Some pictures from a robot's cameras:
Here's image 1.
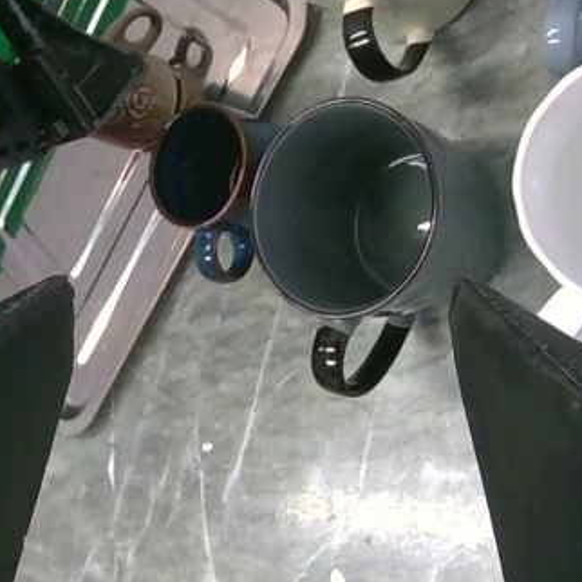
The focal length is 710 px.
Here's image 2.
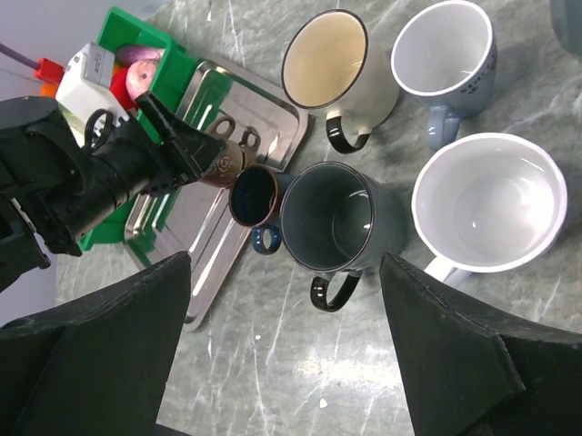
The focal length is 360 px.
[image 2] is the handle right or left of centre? Right.
